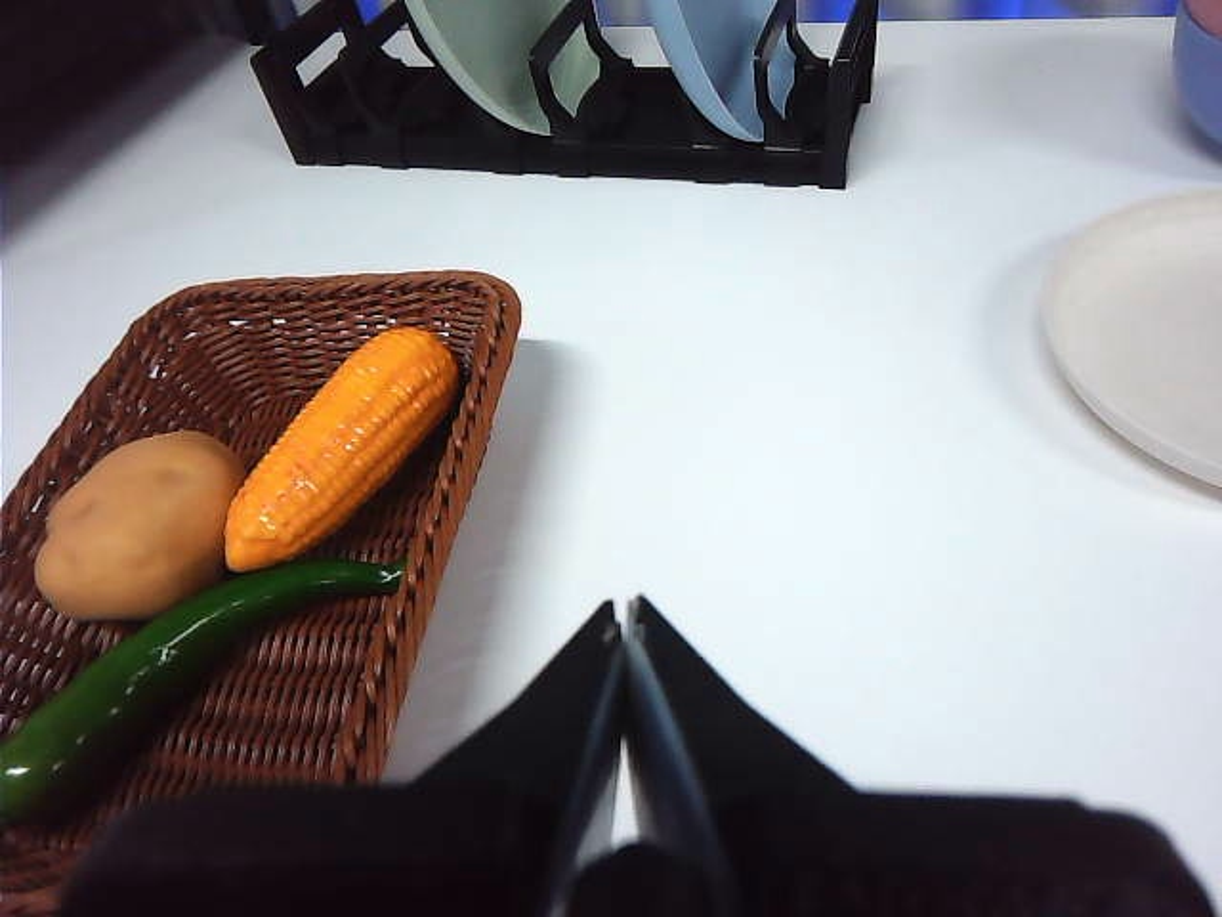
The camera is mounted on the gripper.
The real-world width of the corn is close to 4.3cm.
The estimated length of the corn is 12.6cm.
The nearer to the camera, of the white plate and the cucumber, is the cucumber.
